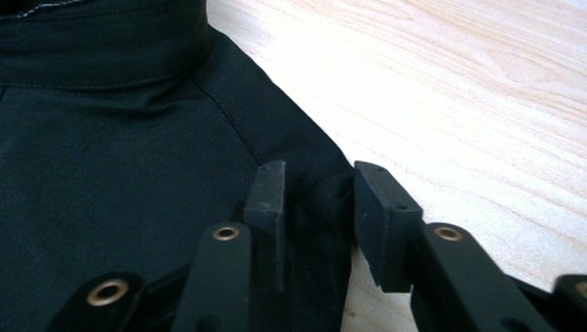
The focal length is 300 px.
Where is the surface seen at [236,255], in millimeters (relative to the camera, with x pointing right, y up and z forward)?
(-11, -18, 59)

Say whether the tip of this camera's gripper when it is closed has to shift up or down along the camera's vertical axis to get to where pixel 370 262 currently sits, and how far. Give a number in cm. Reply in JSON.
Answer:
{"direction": "down", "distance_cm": 1.9}

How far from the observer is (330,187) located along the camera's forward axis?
95 mm

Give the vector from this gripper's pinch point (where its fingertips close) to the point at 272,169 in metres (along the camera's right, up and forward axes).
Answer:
(-0.015, 0.005, -0.022)

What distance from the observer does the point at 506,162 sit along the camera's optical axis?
118 mm

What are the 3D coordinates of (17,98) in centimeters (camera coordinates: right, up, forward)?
(-9.8, 2.4, 10.7)

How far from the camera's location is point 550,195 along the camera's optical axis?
112mm

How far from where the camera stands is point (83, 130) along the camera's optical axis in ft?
0.341

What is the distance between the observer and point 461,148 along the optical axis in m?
0.121

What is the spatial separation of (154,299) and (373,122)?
102 millimetres

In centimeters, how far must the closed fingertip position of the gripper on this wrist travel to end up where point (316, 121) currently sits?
2.7

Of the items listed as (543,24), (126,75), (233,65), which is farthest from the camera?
(543,24)

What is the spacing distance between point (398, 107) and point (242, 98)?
66 millimetres

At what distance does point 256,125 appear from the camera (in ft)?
0.353

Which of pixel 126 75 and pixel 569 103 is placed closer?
pixel 126 75

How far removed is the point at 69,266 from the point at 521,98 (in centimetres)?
17.9

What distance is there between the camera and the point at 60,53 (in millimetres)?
96

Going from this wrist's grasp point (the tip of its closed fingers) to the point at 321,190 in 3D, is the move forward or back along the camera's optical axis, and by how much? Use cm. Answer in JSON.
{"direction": "back", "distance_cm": 1.8}

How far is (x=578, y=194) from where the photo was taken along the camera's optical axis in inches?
4.41

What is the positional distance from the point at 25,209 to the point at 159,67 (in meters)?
0.062

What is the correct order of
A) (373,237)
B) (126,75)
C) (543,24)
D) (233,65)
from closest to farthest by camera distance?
(373,237), (126,75), (233,65), (543,24)

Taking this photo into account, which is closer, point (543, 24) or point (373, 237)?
point (373, 237)

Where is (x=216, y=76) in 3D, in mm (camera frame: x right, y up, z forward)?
(-30, 36, 120)

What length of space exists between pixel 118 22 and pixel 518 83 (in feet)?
0.523

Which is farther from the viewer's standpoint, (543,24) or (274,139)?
(543,24)

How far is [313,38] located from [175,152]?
0.292 ft

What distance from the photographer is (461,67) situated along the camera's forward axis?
0.137 m
